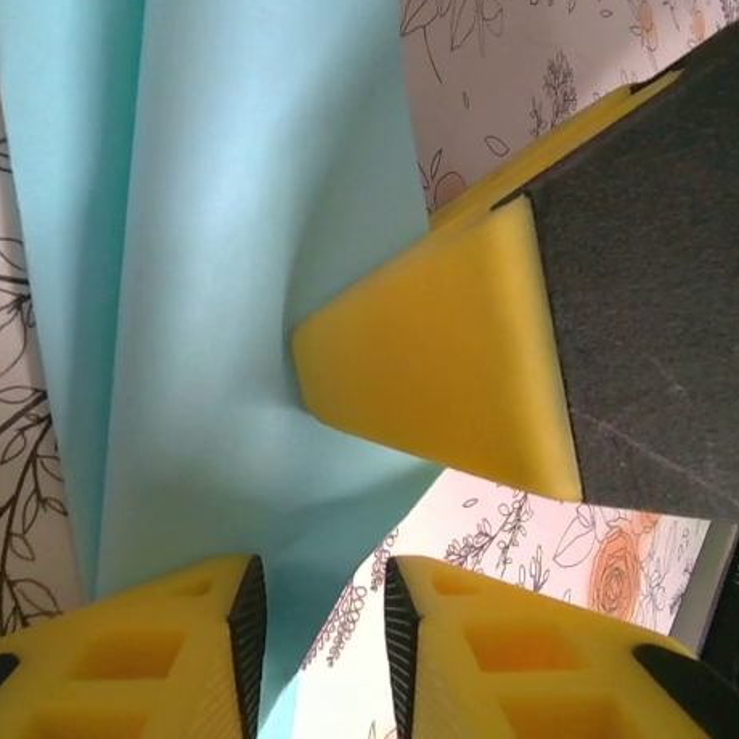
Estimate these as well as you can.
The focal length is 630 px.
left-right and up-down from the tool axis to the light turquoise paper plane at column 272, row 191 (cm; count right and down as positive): -0.7, -5.4
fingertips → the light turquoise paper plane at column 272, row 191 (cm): 5.8
